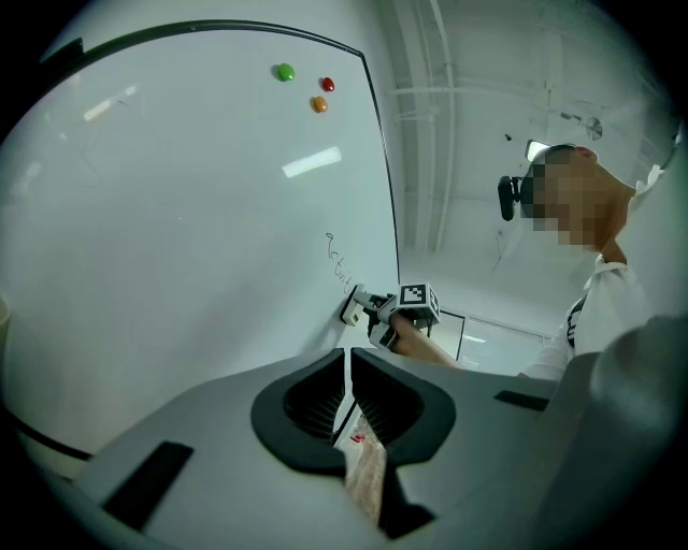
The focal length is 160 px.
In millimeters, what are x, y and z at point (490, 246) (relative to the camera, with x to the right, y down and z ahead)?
(2360, -409, 2106)

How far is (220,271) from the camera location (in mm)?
154

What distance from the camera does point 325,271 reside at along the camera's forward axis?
32.1cm

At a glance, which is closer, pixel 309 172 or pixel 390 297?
pixel 309 172

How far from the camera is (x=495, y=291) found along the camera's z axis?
2057 millimetres

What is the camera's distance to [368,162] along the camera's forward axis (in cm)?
38.0

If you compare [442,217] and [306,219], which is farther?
[442,217]

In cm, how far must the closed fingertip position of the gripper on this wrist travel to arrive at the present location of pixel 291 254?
17.7

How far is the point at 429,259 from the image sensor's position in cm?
267.3

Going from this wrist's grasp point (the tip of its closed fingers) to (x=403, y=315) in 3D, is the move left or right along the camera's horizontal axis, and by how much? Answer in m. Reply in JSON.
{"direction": "right", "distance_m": 0.111}

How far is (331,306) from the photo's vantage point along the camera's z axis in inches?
14.42

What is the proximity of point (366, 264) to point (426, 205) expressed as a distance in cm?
207.2

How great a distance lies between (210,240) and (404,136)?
244.4cm

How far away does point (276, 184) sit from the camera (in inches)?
7.48

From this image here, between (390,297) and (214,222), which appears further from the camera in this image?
(390,297)

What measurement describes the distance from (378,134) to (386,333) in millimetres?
547

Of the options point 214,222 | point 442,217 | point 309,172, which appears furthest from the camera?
point 442,217

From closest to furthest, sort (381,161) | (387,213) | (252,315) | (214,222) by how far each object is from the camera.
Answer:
(214,222) < (252,315) < (381,161) < (387,213)

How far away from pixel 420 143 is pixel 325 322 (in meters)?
2.14

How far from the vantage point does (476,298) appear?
6.859 ft

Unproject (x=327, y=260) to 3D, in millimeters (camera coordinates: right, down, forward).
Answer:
(-36, -22, 320)

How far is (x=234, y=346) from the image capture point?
0.18m

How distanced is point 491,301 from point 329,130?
2974 millimetres

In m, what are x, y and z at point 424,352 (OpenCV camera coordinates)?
(0.145, 0.150, 0.264)

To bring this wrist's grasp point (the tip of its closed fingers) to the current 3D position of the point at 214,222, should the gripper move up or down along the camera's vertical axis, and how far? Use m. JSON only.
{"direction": "up", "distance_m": 0.104}

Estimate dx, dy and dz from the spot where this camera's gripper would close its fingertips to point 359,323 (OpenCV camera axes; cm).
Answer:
(4.1, 12.8, 43.4)

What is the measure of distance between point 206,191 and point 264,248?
0.10 metres
